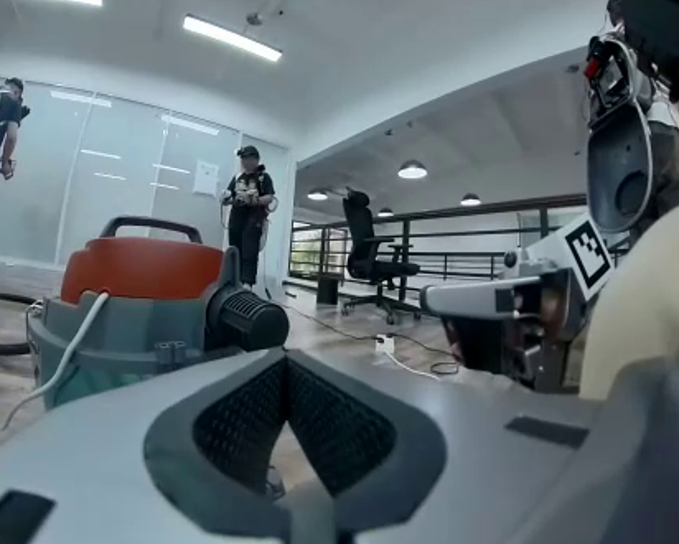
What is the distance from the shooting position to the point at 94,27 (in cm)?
135.7

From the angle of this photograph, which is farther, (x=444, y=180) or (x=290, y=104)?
(x=444, y=180)

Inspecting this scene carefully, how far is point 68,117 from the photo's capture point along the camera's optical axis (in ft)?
5.216

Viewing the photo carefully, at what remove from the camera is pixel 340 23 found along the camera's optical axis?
8.367 feet

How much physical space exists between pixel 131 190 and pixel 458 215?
12.927 feet

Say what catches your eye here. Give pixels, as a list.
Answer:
- vacuum cleaner (145,294)

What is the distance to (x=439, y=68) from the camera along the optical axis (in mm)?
2196

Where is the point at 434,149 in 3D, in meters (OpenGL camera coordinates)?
(2.575, 3.060, -5.940)

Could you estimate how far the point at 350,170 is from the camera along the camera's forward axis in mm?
7173

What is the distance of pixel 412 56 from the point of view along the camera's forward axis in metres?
2.399

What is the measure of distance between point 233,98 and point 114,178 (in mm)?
2308

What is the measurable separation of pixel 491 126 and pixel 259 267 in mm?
5919

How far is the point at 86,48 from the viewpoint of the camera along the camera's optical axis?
1.425 m

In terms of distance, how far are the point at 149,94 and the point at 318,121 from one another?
2.769 metres

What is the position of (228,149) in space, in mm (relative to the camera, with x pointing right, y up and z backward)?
(-1685, 1887, -3256)

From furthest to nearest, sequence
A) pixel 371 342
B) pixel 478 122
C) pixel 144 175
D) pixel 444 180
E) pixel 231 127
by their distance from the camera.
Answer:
pixel 444 180 > pixel 478 122 > pixel 231 127 > pixel 144 175 > pixel 371 342

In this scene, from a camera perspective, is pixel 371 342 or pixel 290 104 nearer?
pixel 371 342

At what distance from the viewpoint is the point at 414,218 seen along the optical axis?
2.700 meters
